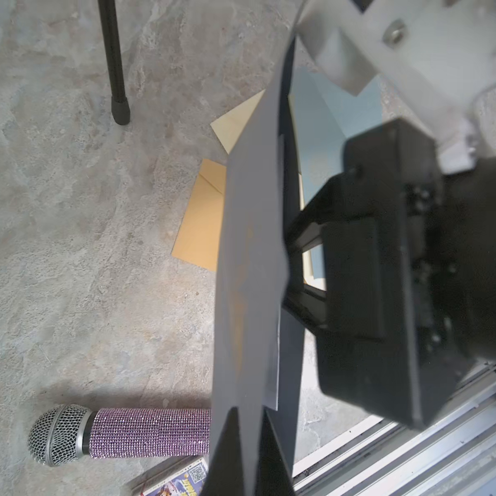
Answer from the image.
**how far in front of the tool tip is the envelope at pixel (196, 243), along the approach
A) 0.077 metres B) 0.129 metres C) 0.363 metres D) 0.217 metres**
D)

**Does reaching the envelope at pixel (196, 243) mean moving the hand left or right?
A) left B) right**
A)

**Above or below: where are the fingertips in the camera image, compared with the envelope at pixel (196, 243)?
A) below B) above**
A)

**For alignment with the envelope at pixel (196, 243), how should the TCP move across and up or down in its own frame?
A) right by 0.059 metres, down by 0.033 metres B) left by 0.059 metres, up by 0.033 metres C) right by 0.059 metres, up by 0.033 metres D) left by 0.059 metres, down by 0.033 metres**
D)

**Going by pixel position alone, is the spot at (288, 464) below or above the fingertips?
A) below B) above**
A)

